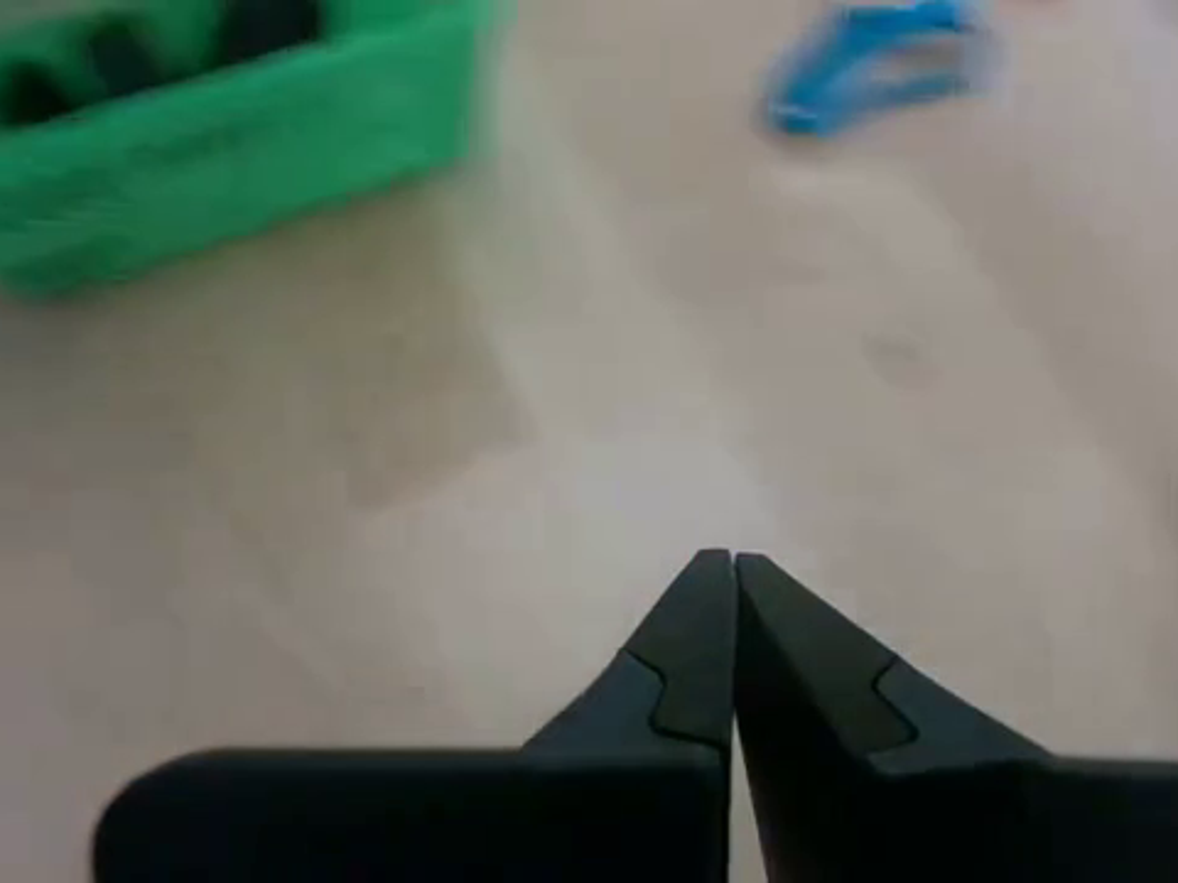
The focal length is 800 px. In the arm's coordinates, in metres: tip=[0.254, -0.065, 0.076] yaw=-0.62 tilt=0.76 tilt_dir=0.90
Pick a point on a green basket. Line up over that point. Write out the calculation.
Green basket: pixel (52, 207)
Going straight down, the gripper lands at: (695, 664)
Offset right in the picture ~ -0.147 m
Offset up in the picture ~ 0.091 m
Picture right, in the arm's axes = (cos(yaw), sin(yaw)) = (cos(-0.62), sin(-0.62)) = (0.814, -0.581)
Picture up, in the arm's axes = (-sin(yaw), cos(yaw)) = (0.581, 0.814)
Move = offset right * picture right + offset up * picture up = -0.147 * (0.814, -0.581) + 0.091 * (0.581, 0.814) = (-0.067, 0.159) m
New position = tip + move = (0.254, -0.065) + (-0.067, 0.159) = (0.187, 0.094) m
Length of the move = sqrt((-0.067)**2 + 0.159**2) = 0.173 m
Lined up to begin with (within 0.02 m)? 0.173 >= 0.02, so no
